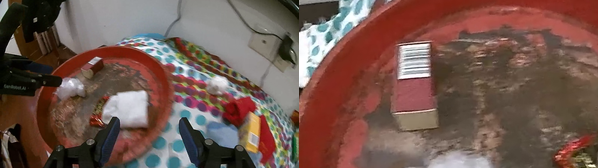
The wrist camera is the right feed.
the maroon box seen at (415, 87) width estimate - 0.030 m
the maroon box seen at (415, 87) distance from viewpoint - 0.219 m
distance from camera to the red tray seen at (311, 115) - 0.211 m
